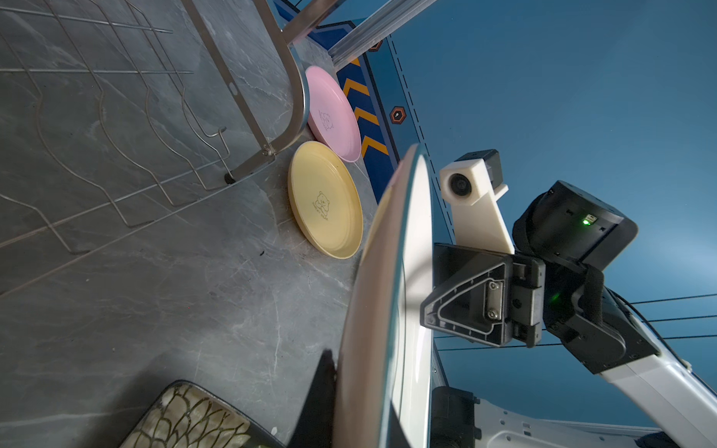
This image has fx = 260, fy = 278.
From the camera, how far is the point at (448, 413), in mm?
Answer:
405
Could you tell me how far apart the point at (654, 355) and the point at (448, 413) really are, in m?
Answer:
0.259
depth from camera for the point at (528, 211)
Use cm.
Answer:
27.5
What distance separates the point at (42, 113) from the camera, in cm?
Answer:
18.5
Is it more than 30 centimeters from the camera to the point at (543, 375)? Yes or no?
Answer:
yes
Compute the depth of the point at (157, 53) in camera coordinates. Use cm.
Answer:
27.1
